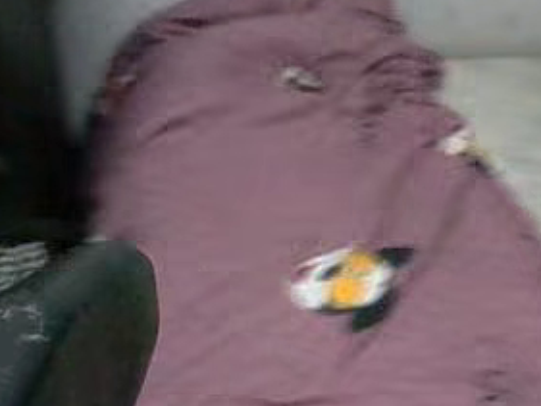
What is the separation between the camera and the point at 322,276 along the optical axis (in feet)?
2.401

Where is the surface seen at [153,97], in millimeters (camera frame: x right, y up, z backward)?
(-152, 139, -1058)

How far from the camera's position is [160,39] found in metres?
1.190

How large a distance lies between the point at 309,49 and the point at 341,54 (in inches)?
1.89

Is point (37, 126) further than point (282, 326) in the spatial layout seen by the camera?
Yes

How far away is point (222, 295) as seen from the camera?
723 mm

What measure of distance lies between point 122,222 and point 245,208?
0.138 meters

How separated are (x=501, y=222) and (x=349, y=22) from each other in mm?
505

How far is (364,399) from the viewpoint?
0.590 meters

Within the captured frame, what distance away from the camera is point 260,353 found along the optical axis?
65.0cm

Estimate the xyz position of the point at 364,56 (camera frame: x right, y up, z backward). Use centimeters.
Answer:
(13.8, 21.2, -113.6)

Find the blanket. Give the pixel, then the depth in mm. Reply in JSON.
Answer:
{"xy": [372, 395], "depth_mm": 594}

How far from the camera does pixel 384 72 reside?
1.119 meters

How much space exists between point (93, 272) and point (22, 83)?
98.3 centimetres

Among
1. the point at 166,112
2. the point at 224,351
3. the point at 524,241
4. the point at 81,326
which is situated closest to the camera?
the point at 81,326

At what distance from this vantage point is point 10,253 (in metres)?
1.006

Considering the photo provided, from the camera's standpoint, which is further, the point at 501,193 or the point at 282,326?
the point at 501,193

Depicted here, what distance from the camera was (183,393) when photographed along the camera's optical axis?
2.015 feet
